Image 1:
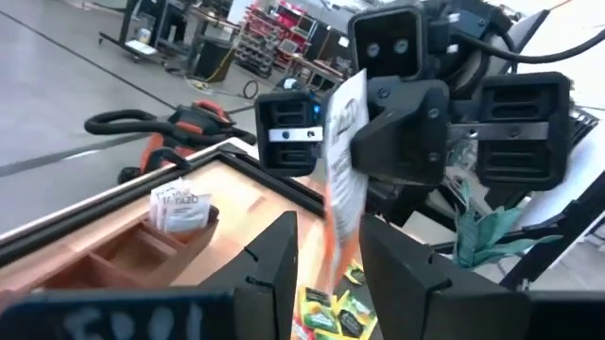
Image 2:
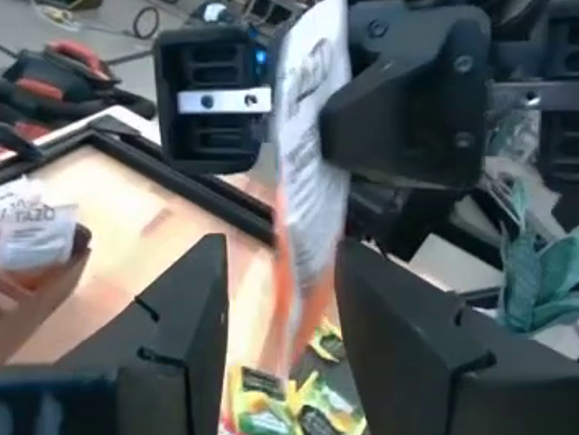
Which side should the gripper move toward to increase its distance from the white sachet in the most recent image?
right
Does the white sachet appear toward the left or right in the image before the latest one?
left
